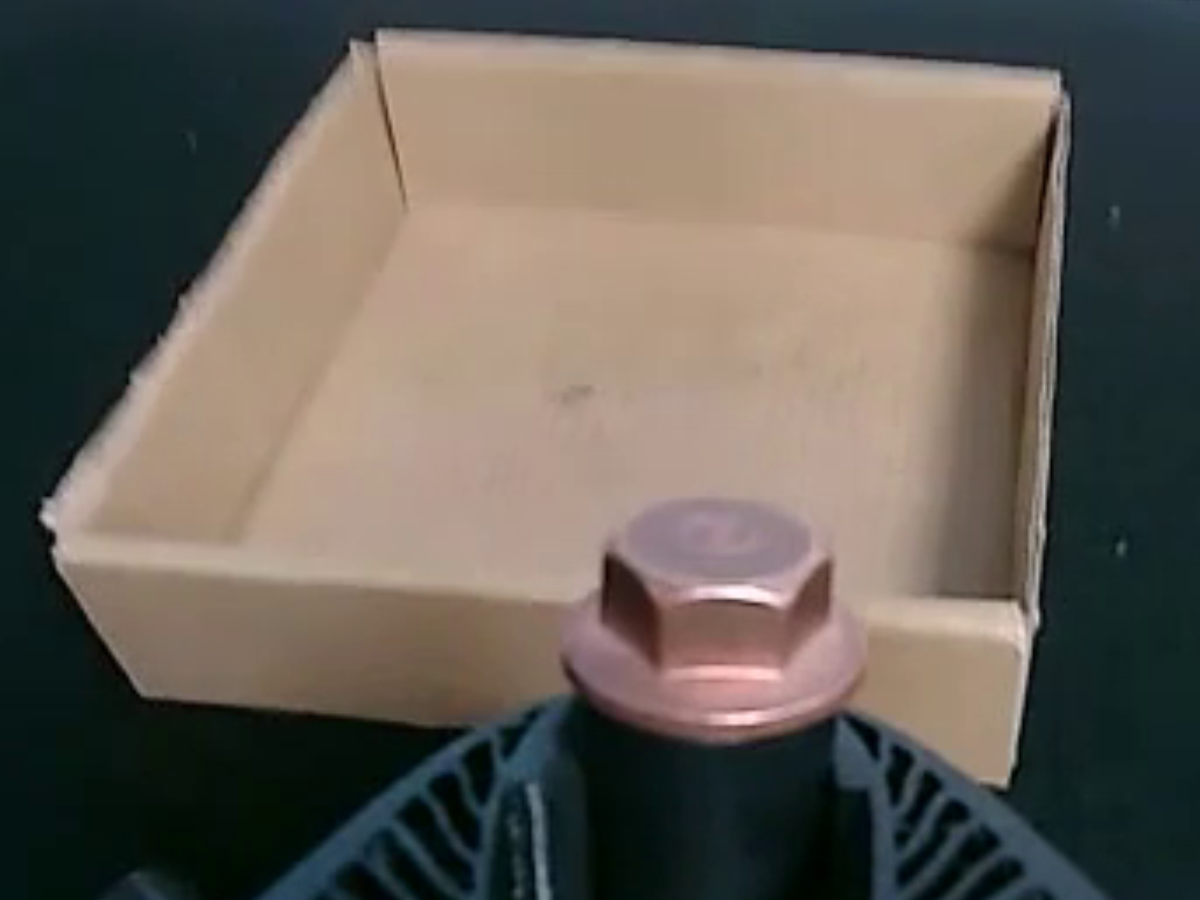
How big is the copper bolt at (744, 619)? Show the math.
Real span ≈ 2.1 cm
Endpoints: (572, 619), (848, 619)
Span in the image = 848 - 572 = 276 px
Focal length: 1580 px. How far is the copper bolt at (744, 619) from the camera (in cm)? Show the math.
Depth = focal length * real span / span in the image = 1580 * 2.1 / 276 = 12.0 cm
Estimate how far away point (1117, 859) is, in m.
0.26
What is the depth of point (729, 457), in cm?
32.5
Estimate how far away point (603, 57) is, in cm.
35.7
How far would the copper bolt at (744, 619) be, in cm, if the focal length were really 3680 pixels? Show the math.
Depth = focal length * real span / span in the image = 3680 * 2.1 / 276 = 28.0 cm
